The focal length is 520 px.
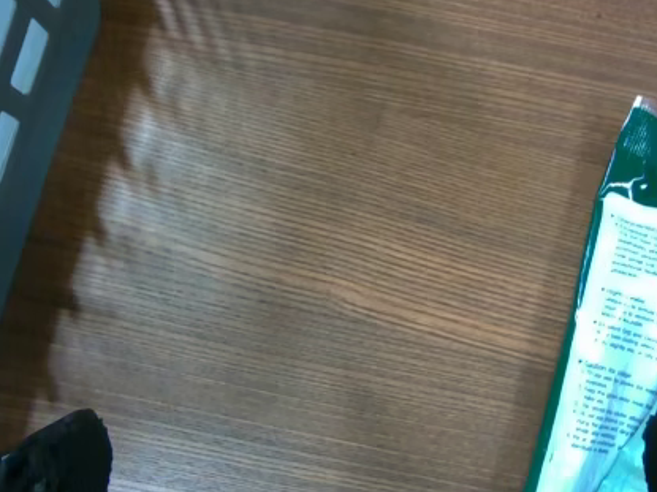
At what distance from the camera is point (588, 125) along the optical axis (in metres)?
0.239

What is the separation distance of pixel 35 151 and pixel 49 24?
53 millimetres

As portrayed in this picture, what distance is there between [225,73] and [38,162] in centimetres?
9.2

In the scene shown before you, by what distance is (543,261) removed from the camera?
234mm

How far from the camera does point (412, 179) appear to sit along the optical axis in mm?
243

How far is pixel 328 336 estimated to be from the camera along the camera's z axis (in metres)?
0.238

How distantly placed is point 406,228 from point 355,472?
0.114m

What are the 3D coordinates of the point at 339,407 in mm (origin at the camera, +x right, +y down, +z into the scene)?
(6, 74, 235)

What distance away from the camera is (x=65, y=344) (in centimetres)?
24.7

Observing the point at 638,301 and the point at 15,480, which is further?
the point at 638,301

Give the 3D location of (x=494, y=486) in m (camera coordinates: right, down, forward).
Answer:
(0.076, 0.110, 0.226)

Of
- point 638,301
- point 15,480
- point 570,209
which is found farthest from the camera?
point 570,209

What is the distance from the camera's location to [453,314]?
23.5cm

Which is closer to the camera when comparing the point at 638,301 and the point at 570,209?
the point at 638,301

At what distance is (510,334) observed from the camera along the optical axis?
23.2 centimetres

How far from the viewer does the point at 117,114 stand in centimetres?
25.6

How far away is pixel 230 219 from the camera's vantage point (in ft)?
0.811

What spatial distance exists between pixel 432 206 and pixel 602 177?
0.273 ft

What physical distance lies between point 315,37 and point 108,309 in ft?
0.532

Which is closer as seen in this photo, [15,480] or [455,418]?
[15,480]

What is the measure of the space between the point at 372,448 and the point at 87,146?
0.639 feet

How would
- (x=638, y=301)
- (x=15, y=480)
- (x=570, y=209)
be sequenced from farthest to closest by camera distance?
(x=570, y=209) > (x=638, y=301) > (x=15, y=480)

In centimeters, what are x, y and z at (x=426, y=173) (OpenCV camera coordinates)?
(4.7, -3.5, 24.2)
